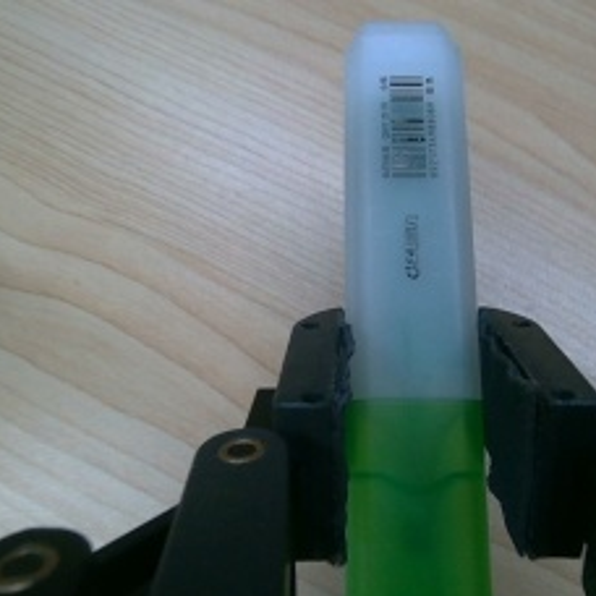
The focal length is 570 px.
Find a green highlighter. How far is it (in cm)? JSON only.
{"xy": [419, 547], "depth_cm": 7.4}
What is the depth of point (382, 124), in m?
0.089
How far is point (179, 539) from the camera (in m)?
0.054
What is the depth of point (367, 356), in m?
0.081
